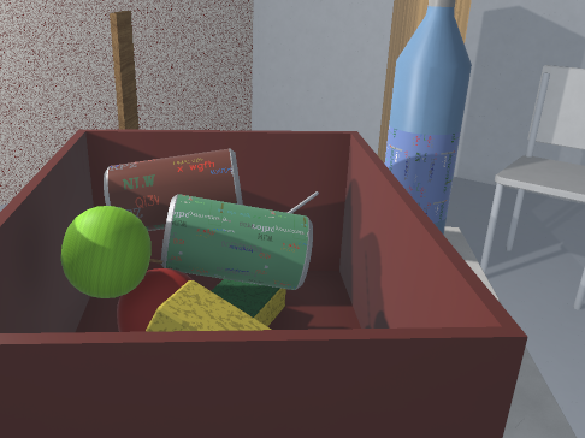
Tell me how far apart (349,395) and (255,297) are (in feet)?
0.94

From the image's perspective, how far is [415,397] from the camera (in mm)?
290

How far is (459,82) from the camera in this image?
0.69m

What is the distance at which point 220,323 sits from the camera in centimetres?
39.2

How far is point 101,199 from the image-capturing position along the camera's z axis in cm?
63.9

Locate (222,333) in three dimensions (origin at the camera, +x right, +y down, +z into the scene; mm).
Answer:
(-33, 54, 271)

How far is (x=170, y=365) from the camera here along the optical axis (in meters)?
0.27

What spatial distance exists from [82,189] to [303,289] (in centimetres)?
26.1

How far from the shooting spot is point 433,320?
0.38 metres

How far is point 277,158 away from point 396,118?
0.579 feet

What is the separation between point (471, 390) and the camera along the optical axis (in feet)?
0.96

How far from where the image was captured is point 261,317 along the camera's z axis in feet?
1.83

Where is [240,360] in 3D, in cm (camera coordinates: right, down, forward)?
(-2.5, 6.6, 27.1)

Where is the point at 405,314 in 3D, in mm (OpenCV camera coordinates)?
(85, 73, 444)

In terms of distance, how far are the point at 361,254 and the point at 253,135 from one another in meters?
0.17

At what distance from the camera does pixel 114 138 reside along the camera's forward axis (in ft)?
2.02
